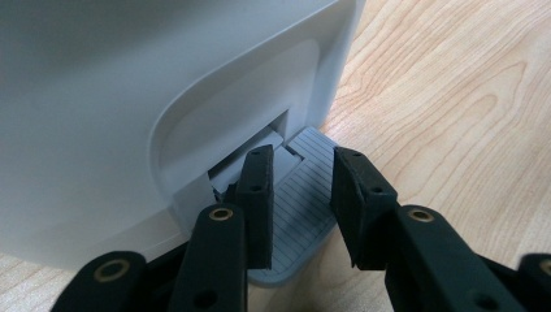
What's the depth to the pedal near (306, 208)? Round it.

0.10 meters

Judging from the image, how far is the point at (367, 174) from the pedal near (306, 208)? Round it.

0.03 meters

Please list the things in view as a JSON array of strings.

["black gripper", "light grey plastic container", "grey ridged pedal", "wood-grain surface"]

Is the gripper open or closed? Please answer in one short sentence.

The gripper is open.

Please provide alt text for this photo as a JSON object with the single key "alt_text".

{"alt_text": "A black two-fingered gripper is positioned over a ridged grey pedal at the base of a light grey plastic object on a wood-grain surface."}

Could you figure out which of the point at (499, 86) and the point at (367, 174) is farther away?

the point at (499, 86)

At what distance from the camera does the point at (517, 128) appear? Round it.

0.15 meters

